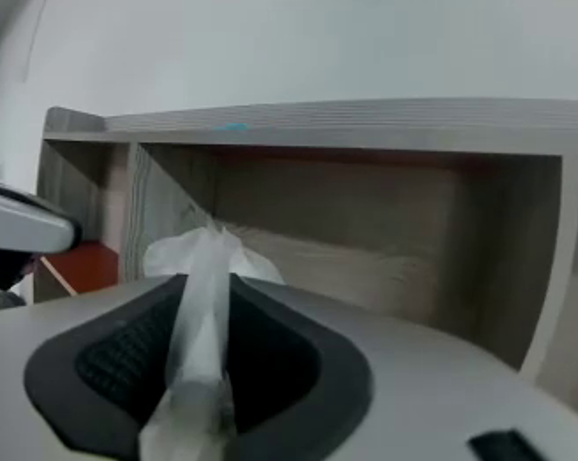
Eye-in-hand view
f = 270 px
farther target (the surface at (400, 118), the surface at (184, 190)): The surface at (184, 190)
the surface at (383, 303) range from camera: 28.8 cm
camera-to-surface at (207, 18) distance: 31.6 cm
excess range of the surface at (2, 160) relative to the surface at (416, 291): 63.5 cm
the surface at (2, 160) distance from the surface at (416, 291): 182.3 cm
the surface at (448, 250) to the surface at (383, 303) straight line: 8.1 cm
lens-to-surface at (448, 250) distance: 25.8 cm
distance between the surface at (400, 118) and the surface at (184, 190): 24.7 cm
